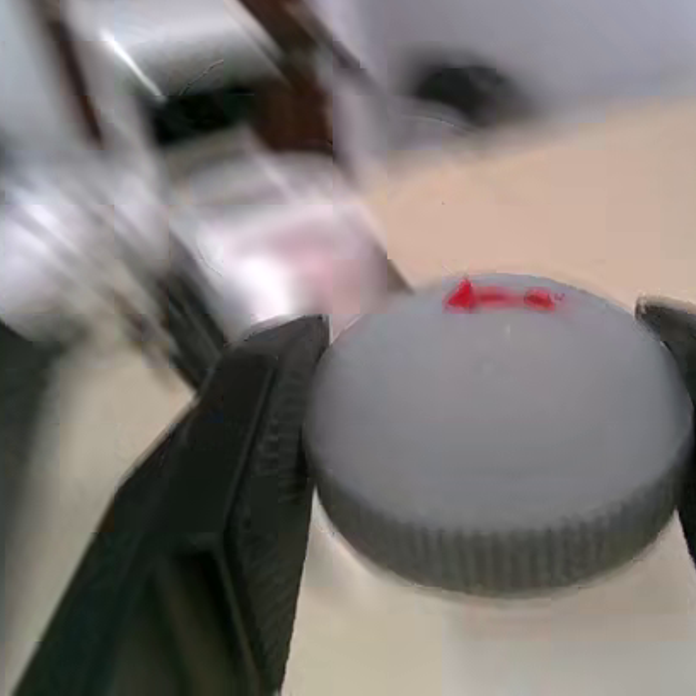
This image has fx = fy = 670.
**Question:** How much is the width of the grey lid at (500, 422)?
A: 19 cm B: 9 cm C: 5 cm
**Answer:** C

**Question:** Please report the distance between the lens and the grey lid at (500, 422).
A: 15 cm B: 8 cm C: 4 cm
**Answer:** B

